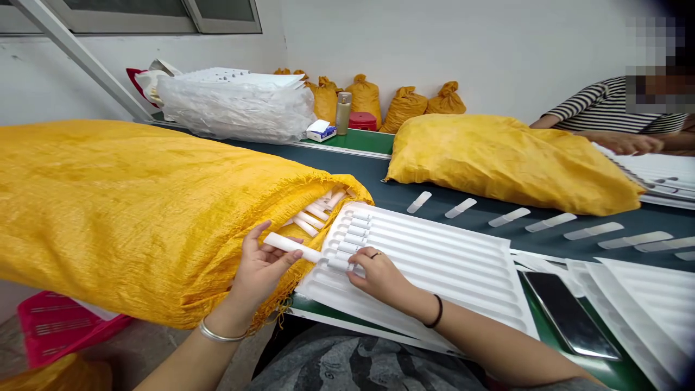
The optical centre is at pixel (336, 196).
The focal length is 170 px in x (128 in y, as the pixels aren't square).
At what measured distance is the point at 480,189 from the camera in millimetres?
533

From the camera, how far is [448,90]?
1.726 metres

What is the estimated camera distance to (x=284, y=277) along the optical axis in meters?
0.315

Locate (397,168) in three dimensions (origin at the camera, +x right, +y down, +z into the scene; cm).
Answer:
(20.4, -12.3, 57.0)

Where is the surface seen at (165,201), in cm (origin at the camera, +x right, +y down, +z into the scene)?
(-38.3, 1.5, 38.1)

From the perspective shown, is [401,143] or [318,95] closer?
[401,143]

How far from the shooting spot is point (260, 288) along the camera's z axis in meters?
0.216

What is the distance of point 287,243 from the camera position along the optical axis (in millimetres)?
256

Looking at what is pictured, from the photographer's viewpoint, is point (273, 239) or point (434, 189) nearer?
point (273, 239)

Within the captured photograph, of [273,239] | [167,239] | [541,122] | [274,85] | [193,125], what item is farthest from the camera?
[541,122]

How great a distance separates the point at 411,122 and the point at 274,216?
2.205 ft

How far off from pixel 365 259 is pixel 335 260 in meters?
0.074

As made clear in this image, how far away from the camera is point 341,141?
851mm

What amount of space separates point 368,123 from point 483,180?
140.1cm

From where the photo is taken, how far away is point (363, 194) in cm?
48.1

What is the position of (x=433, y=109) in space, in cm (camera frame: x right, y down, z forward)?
(111.4, -133.7, 196.7)

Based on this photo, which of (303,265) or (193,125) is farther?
(193,125)

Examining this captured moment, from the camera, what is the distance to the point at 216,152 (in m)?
0.526

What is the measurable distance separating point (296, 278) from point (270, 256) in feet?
0.360

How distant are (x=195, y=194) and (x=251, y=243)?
0.286 meters

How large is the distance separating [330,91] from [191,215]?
1905 millimetres

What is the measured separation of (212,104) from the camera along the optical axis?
0.562 metres

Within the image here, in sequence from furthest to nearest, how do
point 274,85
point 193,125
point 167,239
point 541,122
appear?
point 541,122 → point 193,125 → point 274,85 → point 167,239
